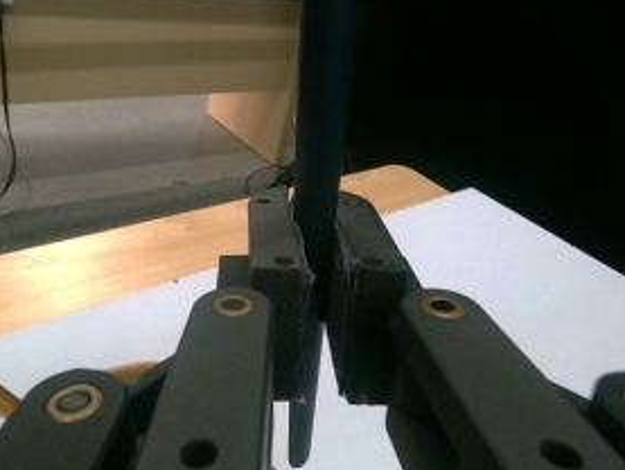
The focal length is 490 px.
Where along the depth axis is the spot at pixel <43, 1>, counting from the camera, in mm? Somewhere near 1194 mm.
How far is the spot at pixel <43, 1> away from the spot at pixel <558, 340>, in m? My estimate is 1.377 m.
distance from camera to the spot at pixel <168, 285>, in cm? 34.4 cm from the camera.
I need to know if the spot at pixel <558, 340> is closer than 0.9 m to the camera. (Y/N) Y
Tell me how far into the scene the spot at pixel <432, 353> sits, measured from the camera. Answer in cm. That's 6.7 cm.
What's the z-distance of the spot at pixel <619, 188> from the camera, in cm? Close to 109.9 cm.
